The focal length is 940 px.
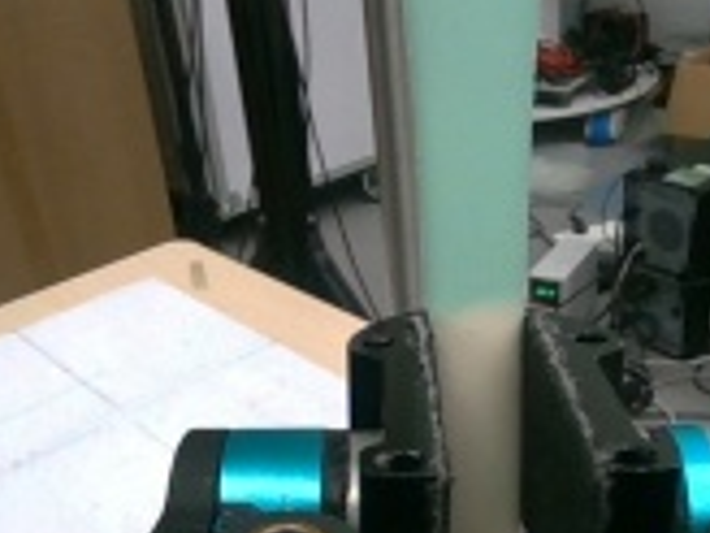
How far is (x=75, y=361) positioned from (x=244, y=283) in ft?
0.601

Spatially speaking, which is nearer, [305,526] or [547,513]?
[305,526]

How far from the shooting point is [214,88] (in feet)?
6.210

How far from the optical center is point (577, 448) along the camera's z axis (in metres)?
0.080

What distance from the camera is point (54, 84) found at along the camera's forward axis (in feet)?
6.696

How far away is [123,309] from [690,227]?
3.737ft

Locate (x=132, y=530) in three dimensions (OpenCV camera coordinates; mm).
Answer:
(-129, 153, 537)

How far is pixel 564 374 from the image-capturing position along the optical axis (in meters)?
0.090

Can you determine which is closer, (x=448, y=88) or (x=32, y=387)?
(x=448, y=88)

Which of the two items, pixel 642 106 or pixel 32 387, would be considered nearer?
pixel 32 387

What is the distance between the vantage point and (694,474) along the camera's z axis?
7.8cm

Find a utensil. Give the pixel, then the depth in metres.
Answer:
(461, 62), 0.093 metres

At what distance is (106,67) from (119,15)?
4.45 inches

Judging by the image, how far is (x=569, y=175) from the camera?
2.612m

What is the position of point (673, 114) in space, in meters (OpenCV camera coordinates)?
(0.853, -0.401, 2.545)

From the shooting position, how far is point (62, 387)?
0.703 meters

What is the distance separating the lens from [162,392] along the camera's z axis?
677mm

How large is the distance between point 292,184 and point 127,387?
100.5cm
